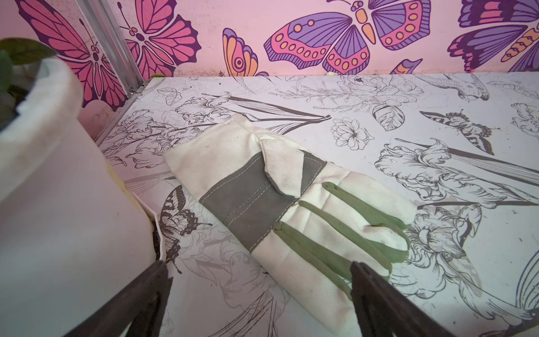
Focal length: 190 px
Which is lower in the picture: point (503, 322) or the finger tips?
point (503, 322)
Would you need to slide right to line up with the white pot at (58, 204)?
no
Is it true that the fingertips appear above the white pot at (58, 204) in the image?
no
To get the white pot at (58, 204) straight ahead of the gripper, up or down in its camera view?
up
